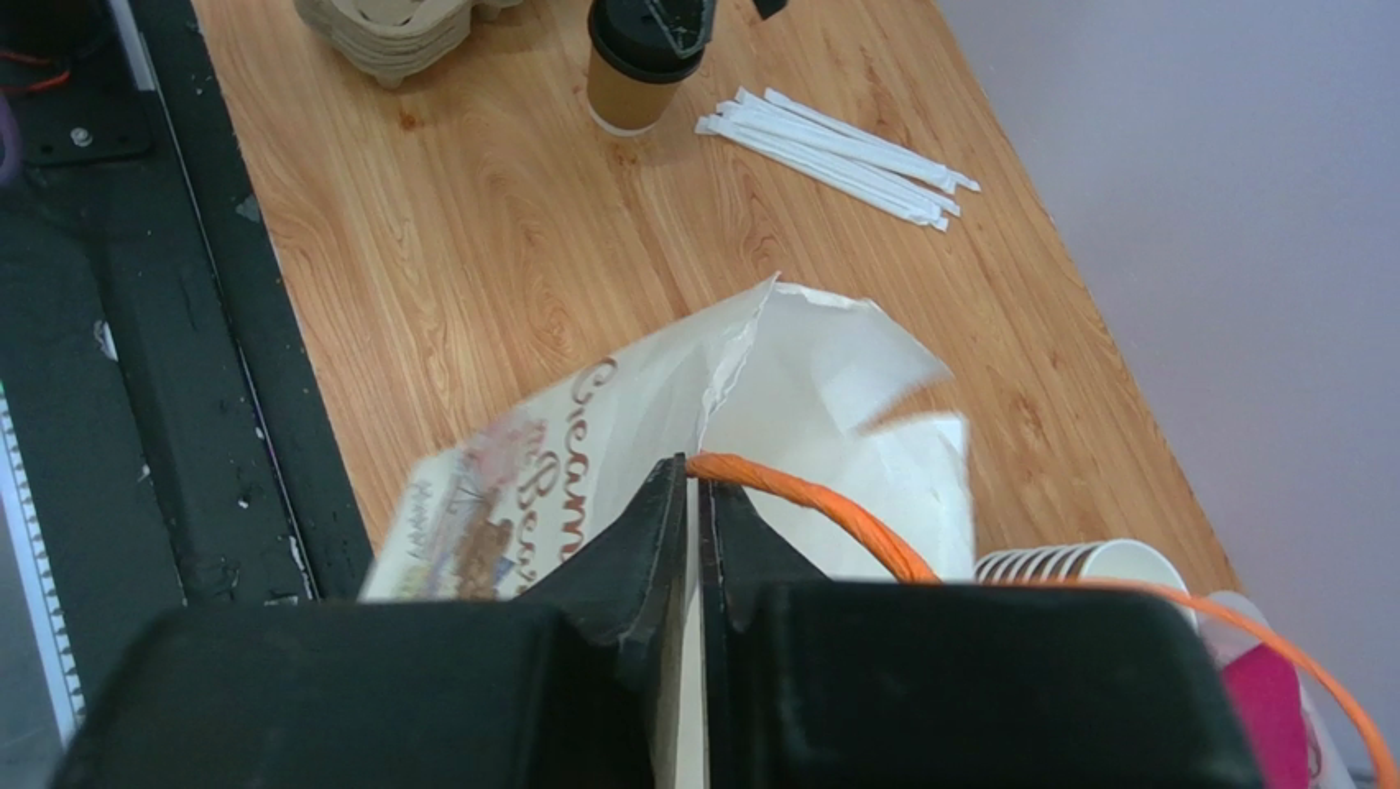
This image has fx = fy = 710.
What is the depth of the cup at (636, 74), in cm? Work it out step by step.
Actual size ~ 7.0 cm
Endpoints: (592, 41), (669, 99)
Size in the image = sqrt((669 - 592)**2 + (99 - 41)**2) = 96 px
Distance from the camera = focal length * actual size / size in the image = 710 * 7.0 / 96 = 51.8 cm
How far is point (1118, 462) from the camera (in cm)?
67.2
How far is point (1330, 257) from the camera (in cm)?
54.7
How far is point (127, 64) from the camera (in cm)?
48.2
